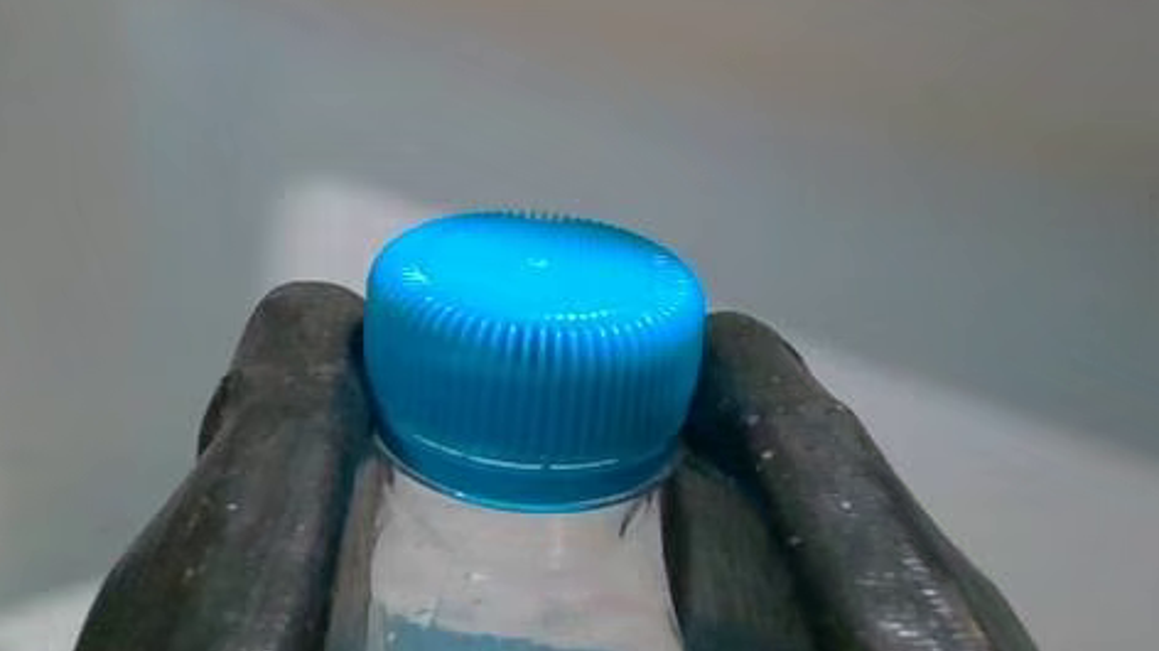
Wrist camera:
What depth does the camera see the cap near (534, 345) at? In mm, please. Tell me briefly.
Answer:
The distance from the camera to the cap near (534, 345) is 74 mm.
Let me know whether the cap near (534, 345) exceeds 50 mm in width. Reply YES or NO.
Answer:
NO
